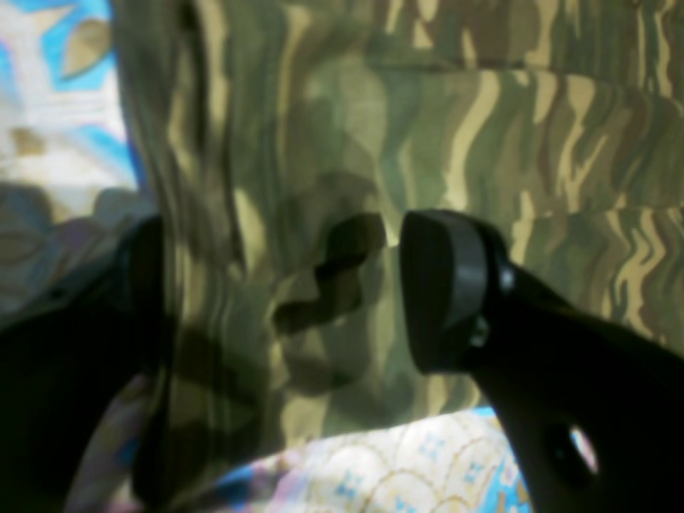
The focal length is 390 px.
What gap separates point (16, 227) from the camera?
0.090m

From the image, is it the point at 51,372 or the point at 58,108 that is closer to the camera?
the point at 51,372

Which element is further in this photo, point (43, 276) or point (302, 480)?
point (302, 480)

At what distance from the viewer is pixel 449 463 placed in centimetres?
16.7

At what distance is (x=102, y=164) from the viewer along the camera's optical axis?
0.320 ft

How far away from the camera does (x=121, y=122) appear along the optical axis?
0.310 feet

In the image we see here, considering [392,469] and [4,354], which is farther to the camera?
[392,469]

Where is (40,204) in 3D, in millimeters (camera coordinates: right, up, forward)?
(-77, 13, 92)

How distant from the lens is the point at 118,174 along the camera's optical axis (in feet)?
0.316

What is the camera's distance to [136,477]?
0.333ft

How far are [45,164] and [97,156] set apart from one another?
0.012 m

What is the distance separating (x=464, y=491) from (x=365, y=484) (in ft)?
0.172

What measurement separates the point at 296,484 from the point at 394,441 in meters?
0.040

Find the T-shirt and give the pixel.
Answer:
(489, 143)

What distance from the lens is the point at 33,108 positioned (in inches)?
3.53

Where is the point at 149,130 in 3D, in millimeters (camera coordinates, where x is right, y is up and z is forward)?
(-47, 31, 92)

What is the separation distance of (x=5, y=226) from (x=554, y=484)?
0.132 meters

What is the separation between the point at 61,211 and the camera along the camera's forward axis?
94mm
